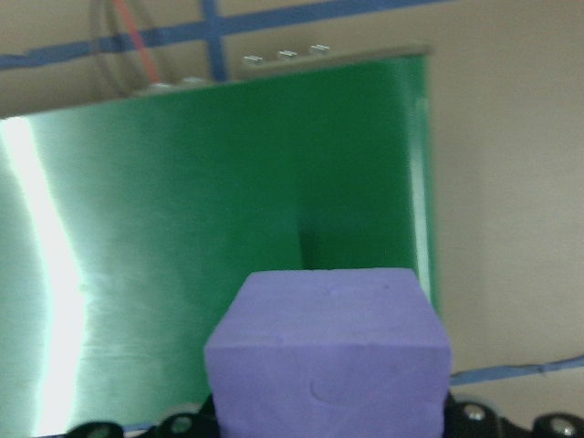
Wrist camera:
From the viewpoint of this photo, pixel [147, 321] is 19.5 cm away.
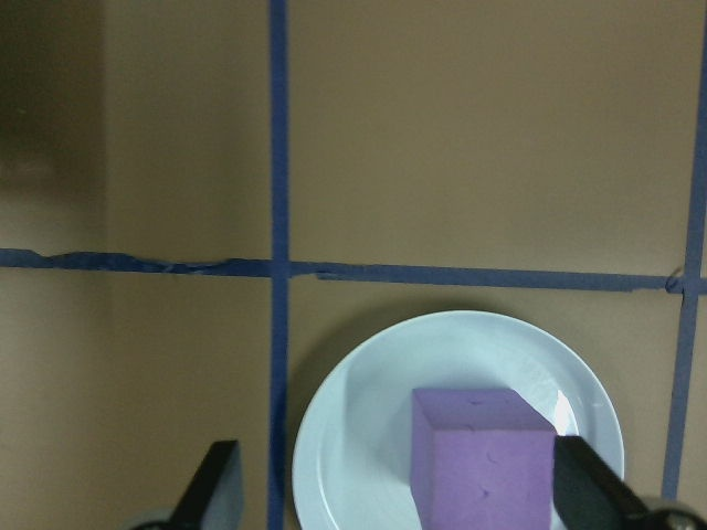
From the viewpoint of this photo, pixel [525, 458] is 23.3 cm away.
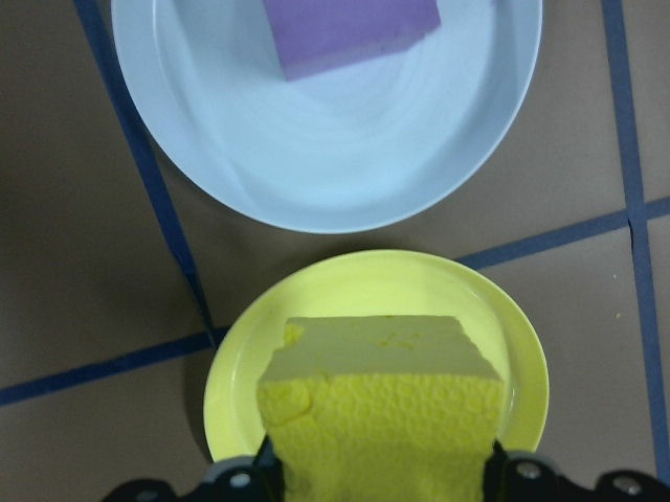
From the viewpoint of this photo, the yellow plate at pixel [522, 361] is 27.5 cm away.
